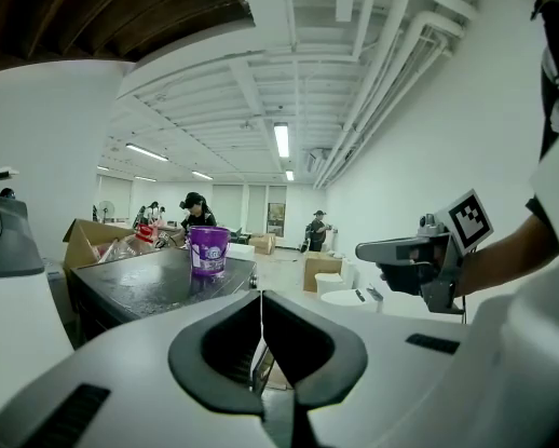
How far off is the spot at (207, 132) from the spot at (292, 120) in metres? -> 1.69m
how far away is the spot at (214, 72) from the spot at (250, 250)
Answer in metres. -> 3.17m
Which is farther out, the spot at (207, 132) or the spot at (214, 72)? -> the spot at (207, 132)
Taking 5m as the threshold, is the spot at (292, 120) beyond it from the camera? -> nope
What's the distance between the spot at (358, 195) and the spot at (360, 282) in metres? -> 1.49m
